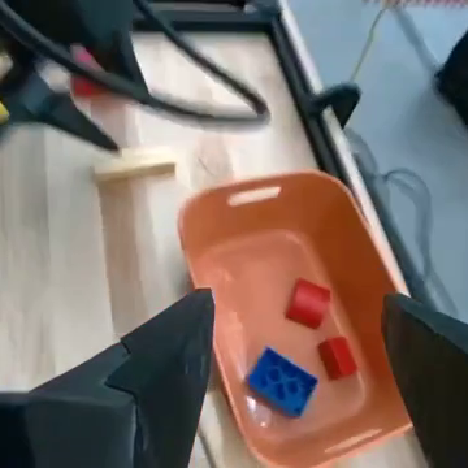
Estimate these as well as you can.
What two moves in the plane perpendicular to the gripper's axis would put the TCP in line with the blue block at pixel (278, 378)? It's 0.1 in right and 6.2 in down.
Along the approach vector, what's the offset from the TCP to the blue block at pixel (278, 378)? 6.6 in more.
